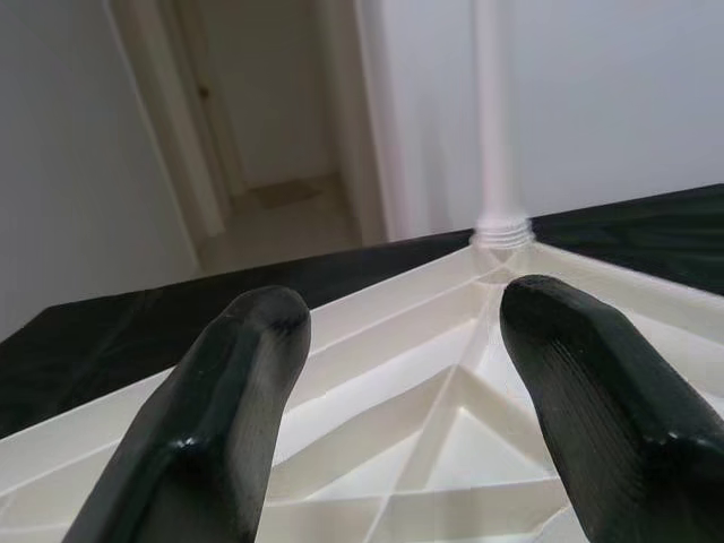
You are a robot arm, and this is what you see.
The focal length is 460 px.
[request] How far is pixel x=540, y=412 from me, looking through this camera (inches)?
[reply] 3.4 in
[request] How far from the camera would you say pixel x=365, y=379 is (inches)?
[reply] 12.9 in
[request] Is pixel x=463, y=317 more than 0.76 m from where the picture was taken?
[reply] No
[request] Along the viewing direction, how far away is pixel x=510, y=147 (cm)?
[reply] 38.0 cm
